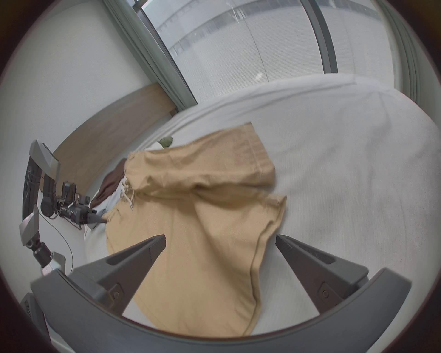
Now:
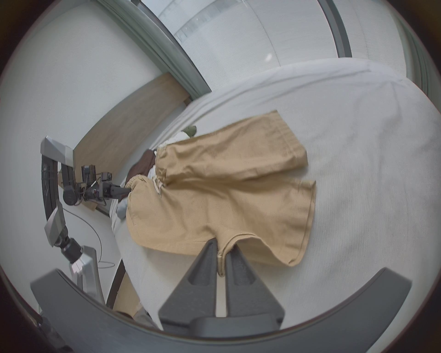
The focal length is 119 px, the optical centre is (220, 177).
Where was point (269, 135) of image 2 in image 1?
[237, 147]
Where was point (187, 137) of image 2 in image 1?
[160, 148]
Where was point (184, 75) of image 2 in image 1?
[172, 87]
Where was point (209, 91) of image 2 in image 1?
[195, 104]
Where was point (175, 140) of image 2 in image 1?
[148, 149]
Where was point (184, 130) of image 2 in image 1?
[159, 141]
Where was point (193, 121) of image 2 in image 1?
[172, 132]
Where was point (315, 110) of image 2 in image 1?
[292, 121]
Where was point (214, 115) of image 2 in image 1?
[192, 127]
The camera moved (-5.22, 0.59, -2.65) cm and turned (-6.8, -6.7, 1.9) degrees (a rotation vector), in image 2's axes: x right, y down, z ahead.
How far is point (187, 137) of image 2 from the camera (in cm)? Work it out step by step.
In image 1: (160, 148)
Lens distortion: too large to triangulate
Depth ≈ 50.7 cm
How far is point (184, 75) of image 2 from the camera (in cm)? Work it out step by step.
In image 1: (172, 87)
Lens distortion: too large to triangulate
Depth ≈ 100.4 cm
